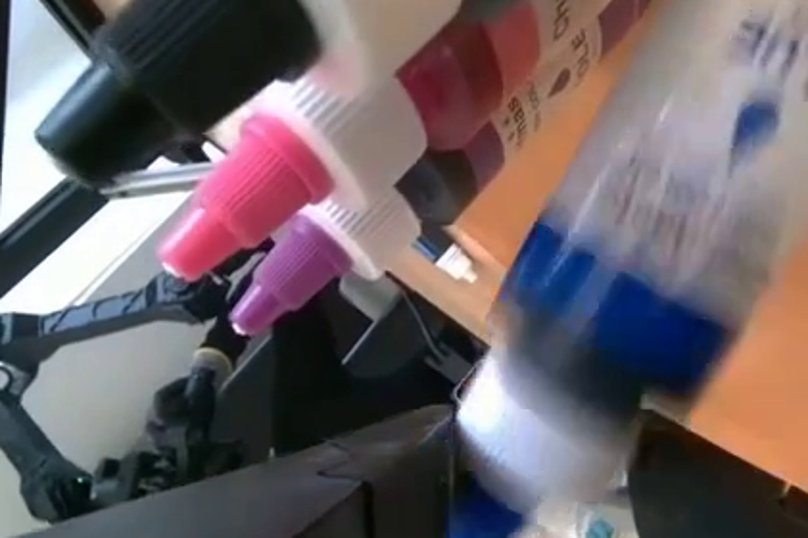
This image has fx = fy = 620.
The side of the gripper that the blue-labelled food coloring bottle at x=688, y=191 is on is the right.
